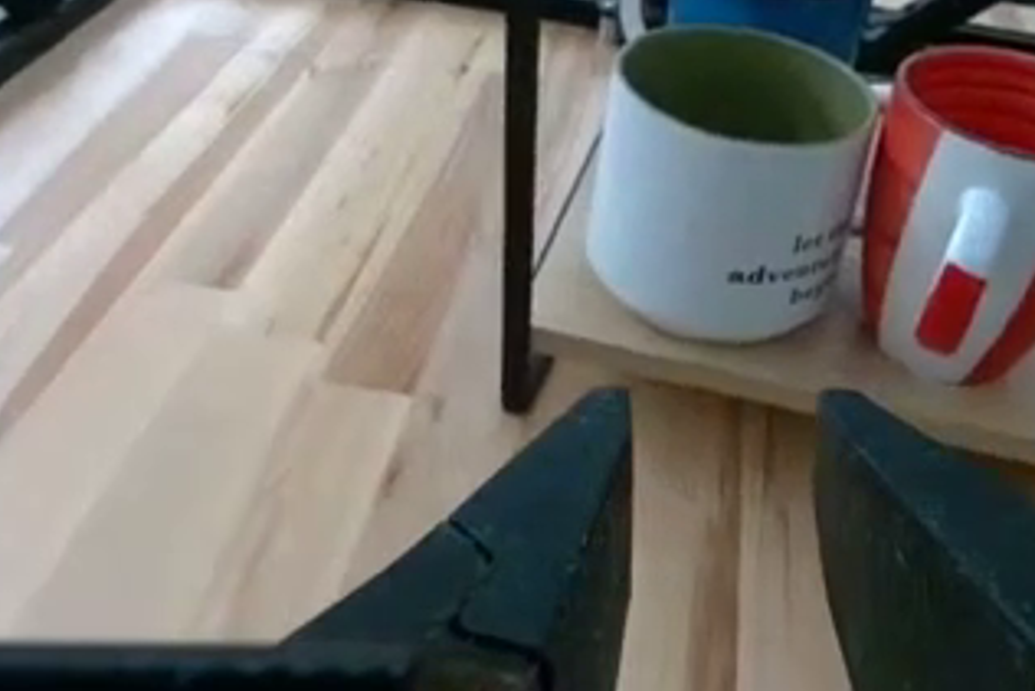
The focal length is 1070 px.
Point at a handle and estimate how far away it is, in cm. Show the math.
Position in the image: (984, 214)
Endpoints: (935, 352), (992, 191)
Size in pixels = sqrt((992 - 935)**2 + (352 - 191)**2) = 171 px
Physical size ~ 5.6 cm
Depth = focal length * physical size / size in pixels = 1070 * 5.6 / 171 = 35.0 cm
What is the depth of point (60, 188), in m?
0.502
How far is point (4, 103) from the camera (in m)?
0.556
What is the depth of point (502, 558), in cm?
6.9
